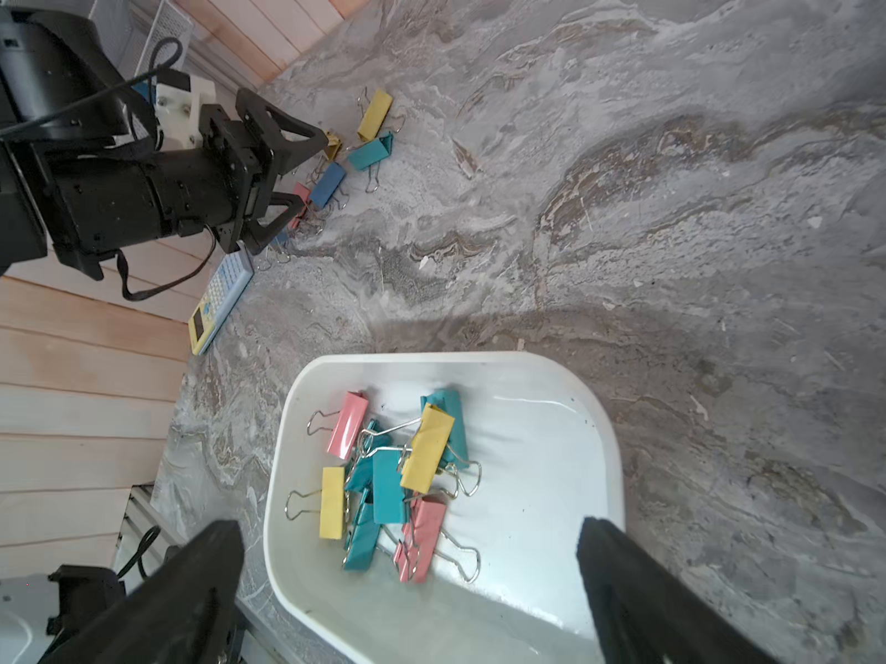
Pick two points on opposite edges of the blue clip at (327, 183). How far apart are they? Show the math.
True size ~ 5.4 cm
Edges: (314, 204), (340, 165)
Apparent size = sqrt((340 - 314)**2 + (204 - 165)**2) = 47 px
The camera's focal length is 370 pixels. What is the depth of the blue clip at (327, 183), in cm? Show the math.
Depth = focal length * true size / apparent size = 370 * 5.4 / 47 = 42.5 cm
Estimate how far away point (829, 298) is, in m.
0.173
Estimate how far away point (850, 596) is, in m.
0.150
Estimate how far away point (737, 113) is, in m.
0.213
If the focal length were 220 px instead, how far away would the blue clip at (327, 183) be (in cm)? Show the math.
Depth = focal length * true size / apparent size = 220 * 5.4 / 47 = 25.3 cm
